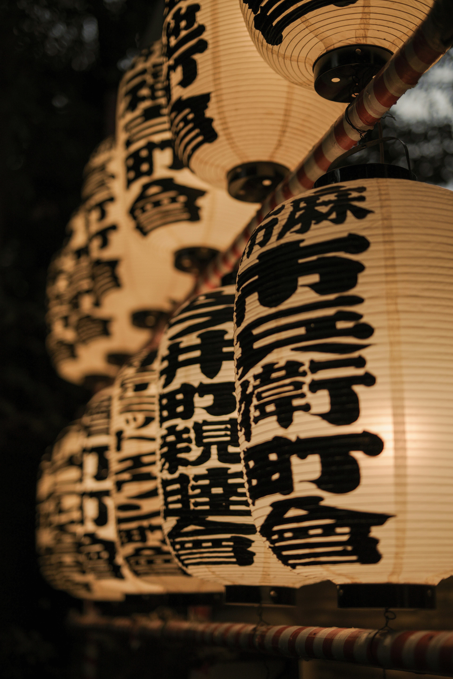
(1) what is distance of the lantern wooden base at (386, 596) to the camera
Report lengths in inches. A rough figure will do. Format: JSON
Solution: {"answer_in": 50}
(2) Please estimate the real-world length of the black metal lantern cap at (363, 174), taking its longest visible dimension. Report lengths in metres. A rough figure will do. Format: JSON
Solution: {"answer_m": 0.14}
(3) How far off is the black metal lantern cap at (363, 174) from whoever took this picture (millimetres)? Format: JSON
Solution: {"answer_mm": 1372}
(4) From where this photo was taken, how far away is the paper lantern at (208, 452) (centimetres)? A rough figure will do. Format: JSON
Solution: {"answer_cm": 160}
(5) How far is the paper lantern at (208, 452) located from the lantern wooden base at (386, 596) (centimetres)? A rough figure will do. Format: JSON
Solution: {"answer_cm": 43}
